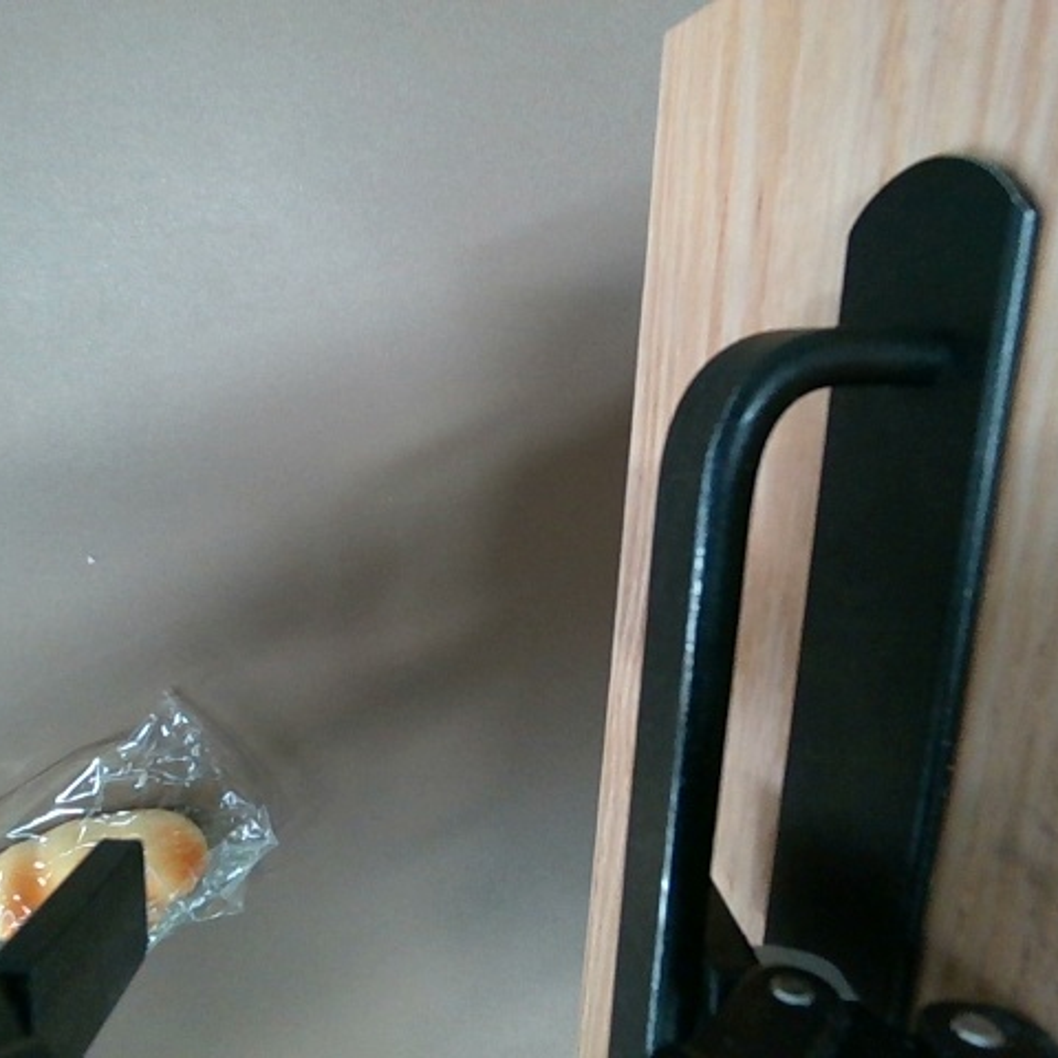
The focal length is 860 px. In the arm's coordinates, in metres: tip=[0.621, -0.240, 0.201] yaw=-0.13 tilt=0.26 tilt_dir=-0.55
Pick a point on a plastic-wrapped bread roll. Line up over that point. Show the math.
Plastic-wrapped bread roll: at (31, 869)
Spot straight below the gripper: (306, 544)
Gap right in the picture ~ -0.112 m
Gap up in the picture ~ -0.113 m
Picture right, in the arm's axes = (cos(yaw), sin(yaw)) = (cos(-0.13), sin(-0.13)) = (0.992, -0.130)
Picture up, in the arm's axes = (-sin(yaw), cos(yaw)) = (0.130, 0.992)
Move = gap right * picture right + gap up * picture up = -0.112 * (0.992, -0.130) + (-0.113) * (0.130, 0.992) = (-0.126, -0.098) m
Target = tip + move = (0.621, -0.240) + (-0.126, -0.098) = (0.495, -0.338) m
Length of the move = sqrt((-0.126)**2 + (-0.098)**2) = 0.160 m
Already lined up (within 0.02 m)? 0.160 >= 0.02, so no
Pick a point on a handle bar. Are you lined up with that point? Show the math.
Handle bar: at (695, 662)
Spot straight below the gripper: (306, 544)
Gap right in the picture ~ 0.025 m
Gap up in the picture ~ 0.055 m (measured in the arm's xy plane; from this camera angle, the point appears below the landing spot)
Picture right, in the arm's axes = (cos(yaw), sin(yaw)) = (cos(-0.13), sin(-0.13)) = (0.992, -0.130)
Picture up, in the arm's axes = (-sin(yaw), cos(yaw)) = (0.130, 0.992)
Move = gap right * picture right + gap up * picture up = 0.025 * (0.992, -0.130) + 0.055 * (0.130, 0.992) = (0.032, 0.051) m
Target = tip + move = (0.621, -0.240) + (0.032, 0.051) = (0.653, -0.189) m
Length of the move = sqrt(0.032**2 + 0.051**2) = 0.060 m
Lined up (within 0.02 m)? 0.060 >= 0.02, so no
